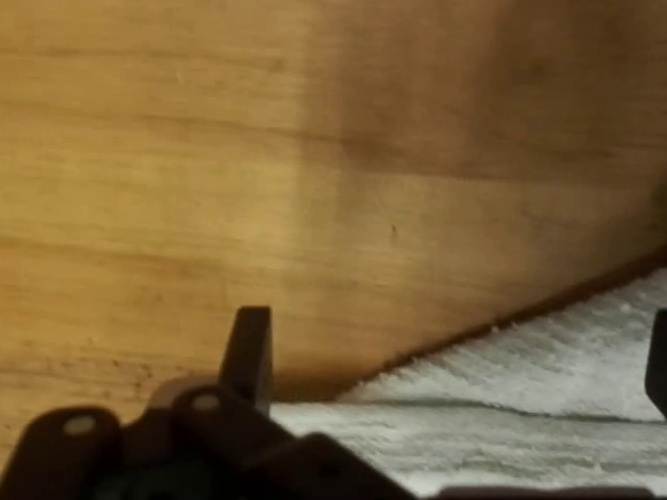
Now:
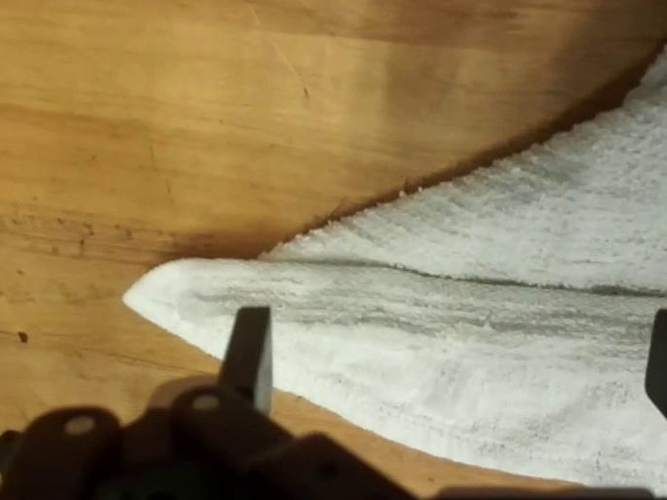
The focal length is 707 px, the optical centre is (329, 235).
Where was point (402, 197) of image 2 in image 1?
[495, 332]
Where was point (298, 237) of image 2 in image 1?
[382, 376]
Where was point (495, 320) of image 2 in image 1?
[604, 460]
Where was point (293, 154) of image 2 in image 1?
[377, 291]
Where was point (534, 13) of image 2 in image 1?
[634, 153]
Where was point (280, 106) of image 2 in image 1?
[366, 243]
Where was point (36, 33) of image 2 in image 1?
[108, 174]
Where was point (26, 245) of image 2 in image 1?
[74, 388]
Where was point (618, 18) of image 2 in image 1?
out of view
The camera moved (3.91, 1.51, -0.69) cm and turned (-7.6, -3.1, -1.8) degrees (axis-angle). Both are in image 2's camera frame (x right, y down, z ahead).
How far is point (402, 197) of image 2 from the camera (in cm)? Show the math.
In image 1: (495, 332)
Lens distortion: small
With the camera's turn undone = (495, 332) rotated by (7.6, 3.1, 1.8) degrees = (532, 244)
Disparity in x = 532 - 402 = 130 px
Pixels from centre = 532 - 329 = 203 px
Depth = (focal length · move right - pixels from centre · move ahead) / disparity = (707 · 3.91 - 203 · (-0.69)) / 130 = (2764.37 - (-140.07)) / 130 = 2904.44 / 130 = 22.3 cm
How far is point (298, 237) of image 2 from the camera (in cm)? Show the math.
In image 1: (382, 376)
Lens distortion: small
With the camera's turn undone = (382, 376) rotated by (7.6, 3.1, 1.8) degrees = (416, 283)
Disparity in x = 416 - 298 = 118 px
Pixels from centre = 416 - 329 = 87 px
Depth = (focal length · move right - pixels from centre · move ahead) / disparity = (707 · 3.91 - 87 · (-0.69)) / 118 = (2764.37 - (-60.03)) / 118 = 2824.4 / 118 = 23.9 cm
